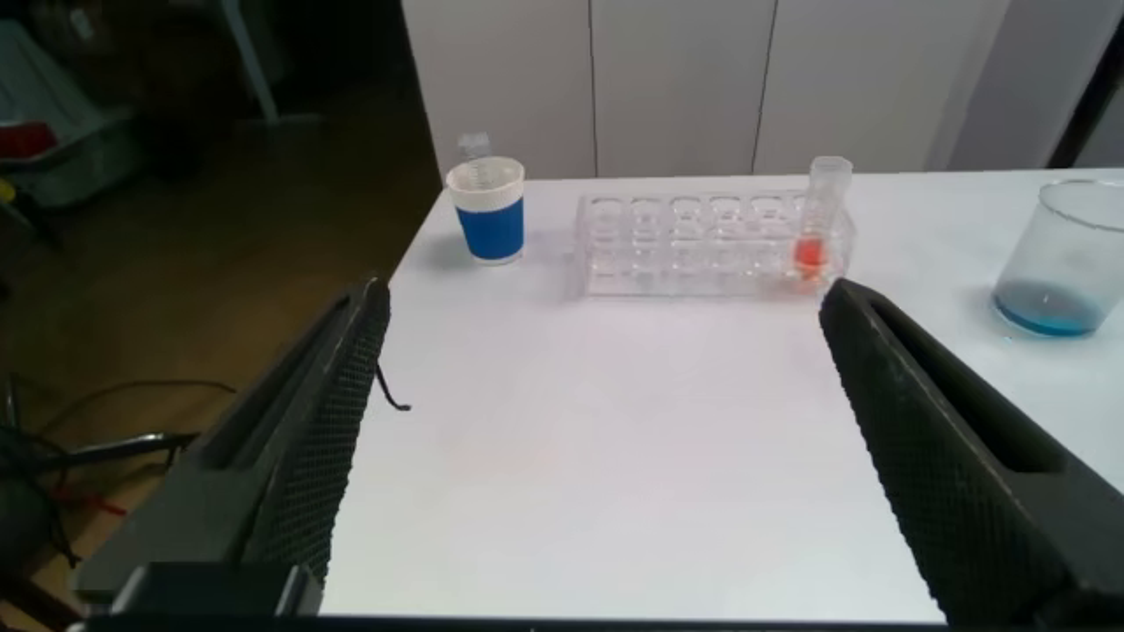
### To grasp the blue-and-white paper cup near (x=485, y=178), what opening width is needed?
6.4 centimetres.

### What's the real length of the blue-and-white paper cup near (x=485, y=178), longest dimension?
10.7 centimetres.

